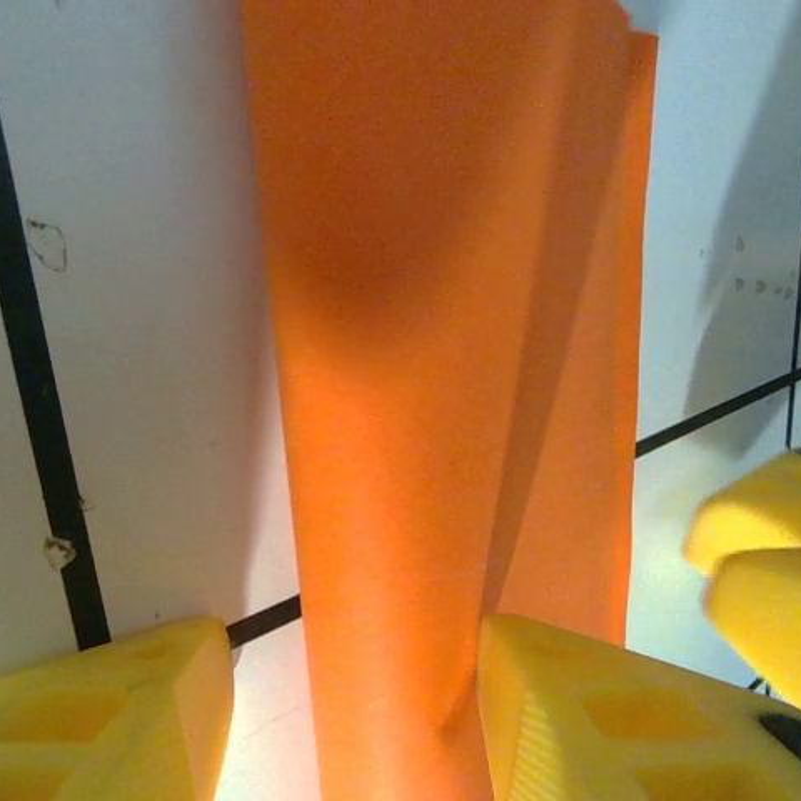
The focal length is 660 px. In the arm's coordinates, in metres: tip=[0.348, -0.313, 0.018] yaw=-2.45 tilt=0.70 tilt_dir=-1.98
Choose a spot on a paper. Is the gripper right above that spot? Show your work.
Paper: pixel (441, 367)
Going straight down, the gripper lands at: (344, 641)
Gap right in the picture ≈ 0.015 m
Gap up in the picture ≈ 0.039 m
Picture right, in the arm's axes = (cos(yaw), sin(yaw)) = (cos(-2.45), sin(-2.45)) = (-0.770, -0.638)
Picture up, in the arm's axes = (-sin(yaw), cos(yaw)) = (0.638, -0.770)
Move = gap right × picture right + gap up × picture up = 0.015 × (-0.770, -0.638) + 0.039 × (0.638, -0.770) = (0.013, -0.040) m
Goal = tip + move = (0.348, -0.313) + (0.013, -0.040) = (0.361, -0.353) m
Length of the move = √(0.013² + (-0.040)²) = 0.042 m
Lined up (within 0.02 m)? 0.042 ≥ 0.02, so no
